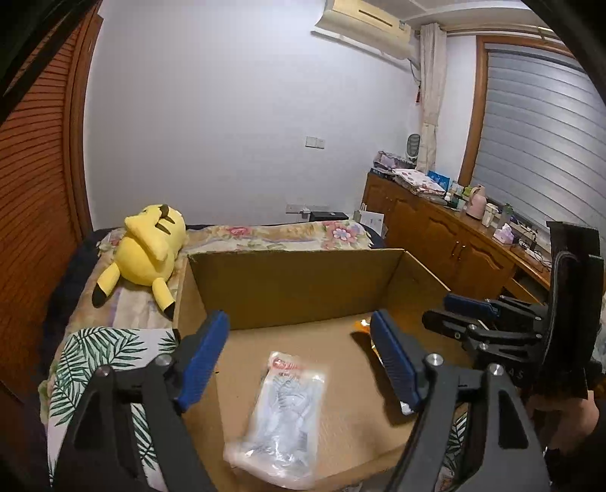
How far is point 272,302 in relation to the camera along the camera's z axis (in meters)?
0.303

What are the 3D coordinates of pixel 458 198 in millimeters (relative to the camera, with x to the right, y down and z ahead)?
(1228, -414, 1479)

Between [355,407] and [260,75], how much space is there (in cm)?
194.7

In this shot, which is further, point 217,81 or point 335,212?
point 335,212

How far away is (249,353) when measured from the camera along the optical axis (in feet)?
0.917

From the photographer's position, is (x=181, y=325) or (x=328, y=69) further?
(x=328, y=69)

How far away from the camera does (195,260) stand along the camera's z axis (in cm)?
24.0

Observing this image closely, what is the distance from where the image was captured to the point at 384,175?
1.932m

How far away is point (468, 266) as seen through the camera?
3.841 ft

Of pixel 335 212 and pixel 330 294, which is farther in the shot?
pixel 335 212

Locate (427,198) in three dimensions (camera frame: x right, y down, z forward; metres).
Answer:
(0.931, -0.386, 1.505)

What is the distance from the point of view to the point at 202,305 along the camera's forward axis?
0.867 ft

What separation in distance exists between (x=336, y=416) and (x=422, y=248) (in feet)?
5.271

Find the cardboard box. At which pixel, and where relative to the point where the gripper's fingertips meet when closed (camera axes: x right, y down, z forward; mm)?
(295, 280), offset (-6, 3, 166)

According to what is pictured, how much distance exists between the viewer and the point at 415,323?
0.989 feet

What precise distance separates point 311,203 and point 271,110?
0.923m

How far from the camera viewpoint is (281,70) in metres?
1.403

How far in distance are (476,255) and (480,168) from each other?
2.791 ft

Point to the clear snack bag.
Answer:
(282, 420)
